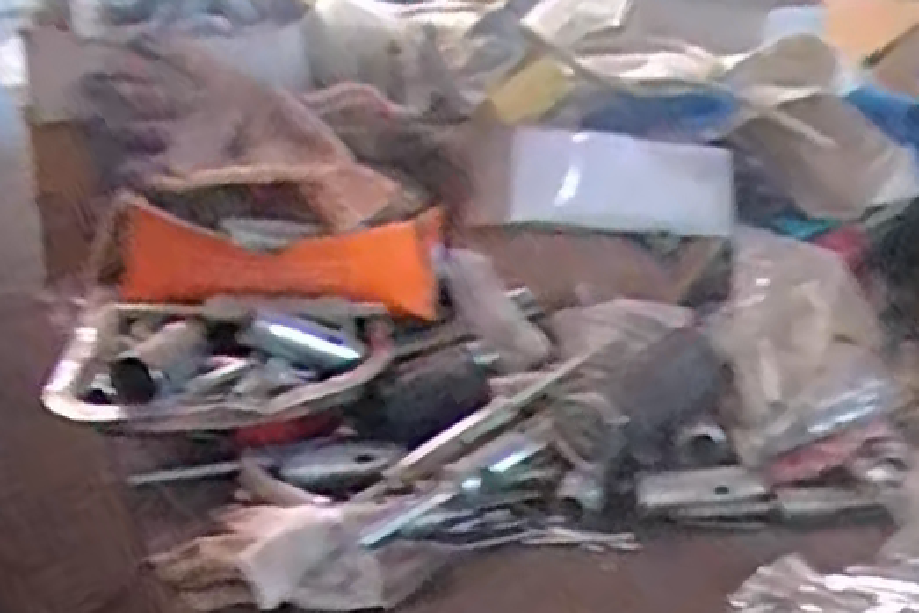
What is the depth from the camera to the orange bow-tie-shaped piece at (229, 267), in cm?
65.4
